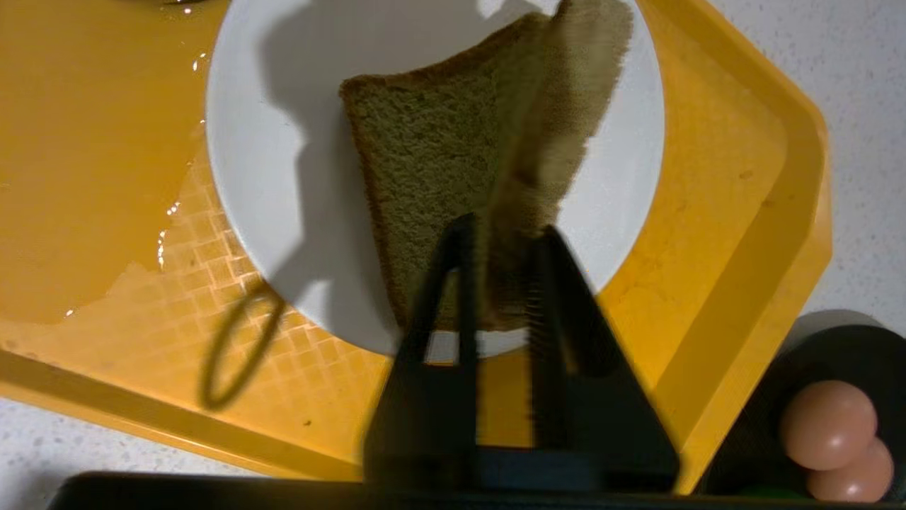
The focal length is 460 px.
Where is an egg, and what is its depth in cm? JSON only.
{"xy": [829, 420], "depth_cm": 26.1}
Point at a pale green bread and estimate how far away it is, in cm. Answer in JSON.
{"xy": [435, 156], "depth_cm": 14.6}
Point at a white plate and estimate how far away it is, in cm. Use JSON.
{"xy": [297, 44], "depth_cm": 16.3}
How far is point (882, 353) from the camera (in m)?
0.28
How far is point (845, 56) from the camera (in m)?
0.25
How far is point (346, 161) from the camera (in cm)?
17.9
